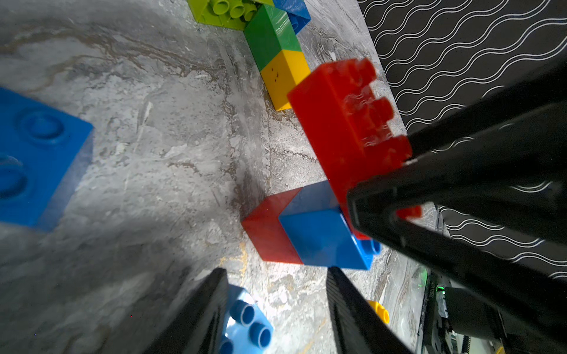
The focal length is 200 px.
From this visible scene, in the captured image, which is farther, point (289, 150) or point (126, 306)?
point (289, 150)

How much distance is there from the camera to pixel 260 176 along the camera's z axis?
15.8 cm

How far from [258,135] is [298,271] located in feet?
0.359

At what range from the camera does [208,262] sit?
0.116 meters

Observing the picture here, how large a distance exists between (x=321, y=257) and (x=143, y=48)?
154 mm

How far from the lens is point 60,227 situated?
0.265 feet

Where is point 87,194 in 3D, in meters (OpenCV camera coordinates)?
(-0.086, 0.012, 0.089)

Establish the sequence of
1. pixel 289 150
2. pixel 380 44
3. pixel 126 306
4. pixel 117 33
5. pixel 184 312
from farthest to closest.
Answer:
pixel 380 44, pixel 289 150, pixel 117 33, pixel 126 306, pixel 184 312

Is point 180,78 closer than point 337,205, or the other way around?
point 337,205

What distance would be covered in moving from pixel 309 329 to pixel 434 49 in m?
0.636

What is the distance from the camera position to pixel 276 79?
179 millimetres

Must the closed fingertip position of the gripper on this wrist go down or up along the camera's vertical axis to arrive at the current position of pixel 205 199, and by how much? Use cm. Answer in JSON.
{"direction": "up", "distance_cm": 3.2}

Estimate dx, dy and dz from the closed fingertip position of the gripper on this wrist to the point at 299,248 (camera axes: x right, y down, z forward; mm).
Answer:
(11, -9, 14)

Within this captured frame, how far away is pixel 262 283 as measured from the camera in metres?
0.136

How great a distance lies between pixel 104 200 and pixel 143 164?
0.075 ft

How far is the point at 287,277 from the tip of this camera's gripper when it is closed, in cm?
6.3

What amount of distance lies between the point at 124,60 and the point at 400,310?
1.215 feet

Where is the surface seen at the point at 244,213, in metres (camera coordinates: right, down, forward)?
(-0.024, 0.030, 0.140)

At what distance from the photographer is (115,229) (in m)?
0.092

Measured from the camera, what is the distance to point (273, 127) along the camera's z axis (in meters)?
0.183

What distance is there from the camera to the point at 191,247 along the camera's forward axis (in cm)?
11.2

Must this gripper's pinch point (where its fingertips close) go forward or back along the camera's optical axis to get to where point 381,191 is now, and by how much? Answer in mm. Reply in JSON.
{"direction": "back", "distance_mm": 33}

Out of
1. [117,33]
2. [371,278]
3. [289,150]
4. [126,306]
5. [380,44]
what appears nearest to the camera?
[126,306]

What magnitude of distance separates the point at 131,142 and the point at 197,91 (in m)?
0.054

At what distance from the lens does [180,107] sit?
0.418 feet

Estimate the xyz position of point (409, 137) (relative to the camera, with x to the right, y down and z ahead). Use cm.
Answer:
(6.0, -1.3, 9.0)
